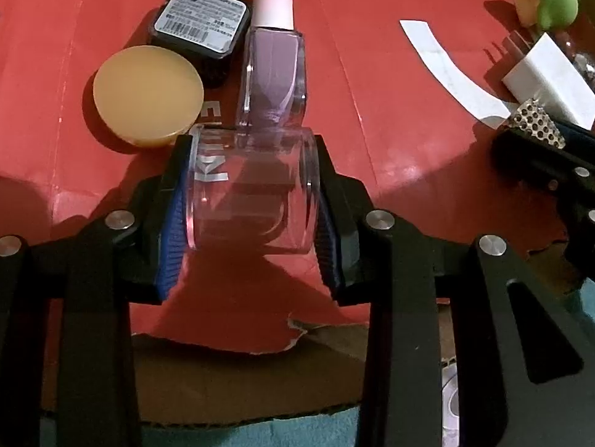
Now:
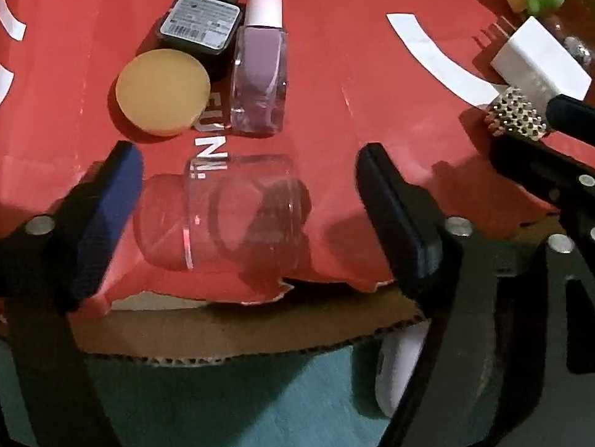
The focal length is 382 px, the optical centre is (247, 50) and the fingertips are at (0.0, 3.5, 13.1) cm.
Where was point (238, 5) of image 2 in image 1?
[243, 2]
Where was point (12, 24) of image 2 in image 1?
out of view
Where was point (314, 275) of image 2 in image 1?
[329, 315]
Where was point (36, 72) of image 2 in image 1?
[9, 71]
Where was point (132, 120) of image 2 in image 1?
[113, 129]
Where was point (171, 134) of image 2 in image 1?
[157, 145]
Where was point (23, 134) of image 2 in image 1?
out of view
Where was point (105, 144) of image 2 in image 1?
[90, 159]
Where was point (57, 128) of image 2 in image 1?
[31, 138]
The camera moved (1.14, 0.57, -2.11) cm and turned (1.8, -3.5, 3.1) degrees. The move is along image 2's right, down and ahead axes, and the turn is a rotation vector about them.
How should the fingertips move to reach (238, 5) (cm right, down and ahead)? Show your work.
Same point in image 1: (243, 2)
Lens distortion: small
Without the rotation = (243, 2) rotated by (-1.8, 3.5, -3.1) degrees = (264, 14)
Parallax in x = 264 - 238 = 26 px
Pixels from centre = 264 - 247 = 17 px
Depth = (focal length · move right - pixels from centre · move ahead) / parallax = (382 · 1.14 - 17 · (-2.11)) / 26 = (435.48 - (-35.87)) / 26 = 471.35 / 26 = 18.1 cm
Right of the camera = (x - centre x) · depth / focal length = (238 - 247) · 18.1 / 382 = -0.4 cm
Down from the camera = (y - centre y) · depth / focal length = (5 - 50) · 18.1 / 382 = -2.1 cm
Offset = (right, down, depth) - fingertips = (-0.4, -2.1, 18.1) - (0.0, 3.5, 13.1) = (-0.4, -5.6, 5.0) cm
Between the fingers? no
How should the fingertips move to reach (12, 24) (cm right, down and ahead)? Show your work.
Same point in image 1: out of view, so can't triangulate
Depth ≈ 13.7 cm
Right of the camera ≈ -9.8 cm
Down from the camera ≈ -1.1 cm
Offset = (right, down, depth) - fingertips = (-9.8, -1.1, 13.7) - (0.0, 3.5, 13.1) = (-9.8, -4.6, 0.6) cm
Between the fingers? no
